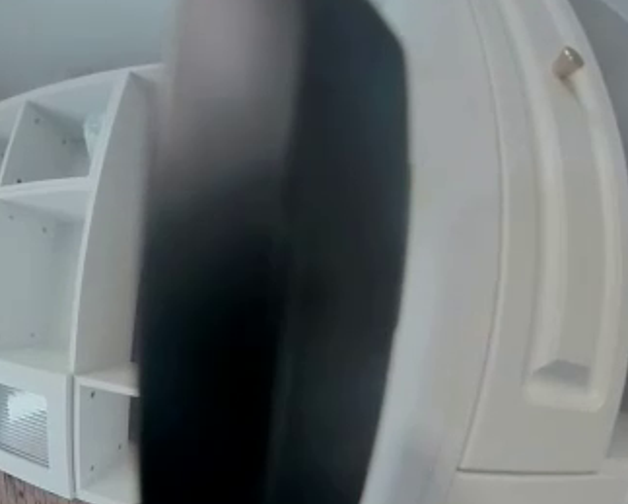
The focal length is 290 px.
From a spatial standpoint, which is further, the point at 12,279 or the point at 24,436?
the point at 12,279

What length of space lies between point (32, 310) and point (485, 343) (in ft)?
3.28

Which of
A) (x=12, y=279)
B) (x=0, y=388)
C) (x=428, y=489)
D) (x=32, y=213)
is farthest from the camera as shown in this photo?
(x=32, y=213)

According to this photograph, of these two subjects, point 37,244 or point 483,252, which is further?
point 37,244

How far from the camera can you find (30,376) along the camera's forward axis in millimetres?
399

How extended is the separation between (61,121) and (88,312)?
606 mm

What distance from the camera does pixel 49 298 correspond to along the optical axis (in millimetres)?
674

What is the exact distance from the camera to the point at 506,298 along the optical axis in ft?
0.53

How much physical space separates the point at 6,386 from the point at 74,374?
0.21 m

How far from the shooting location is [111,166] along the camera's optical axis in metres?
0.57

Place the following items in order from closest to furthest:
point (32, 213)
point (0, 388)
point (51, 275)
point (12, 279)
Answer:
1. point (0, 388)
2. point (12, 279)
3. point (32, 213)
4. point (51, 275)

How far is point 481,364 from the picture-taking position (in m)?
0.15

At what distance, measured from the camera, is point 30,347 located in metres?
0.55

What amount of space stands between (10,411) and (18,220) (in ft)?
1.65

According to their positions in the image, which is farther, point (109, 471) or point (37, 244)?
point (37, 244)

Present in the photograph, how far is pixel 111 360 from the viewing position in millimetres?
573

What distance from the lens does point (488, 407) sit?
14.8 cm

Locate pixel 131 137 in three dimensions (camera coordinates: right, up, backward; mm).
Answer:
(-412, 300, -638)

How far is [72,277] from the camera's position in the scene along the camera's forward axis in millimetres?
699

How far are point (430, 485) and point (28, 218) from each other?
1.00 m

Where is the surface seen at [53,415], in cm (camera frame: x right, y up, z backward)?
(-53.0, -30.0, -38.7)

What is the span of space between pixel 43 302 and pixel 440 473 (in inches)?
39.91

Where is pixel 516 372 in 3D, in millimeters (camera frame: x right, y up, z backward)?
(122, -61, -153)
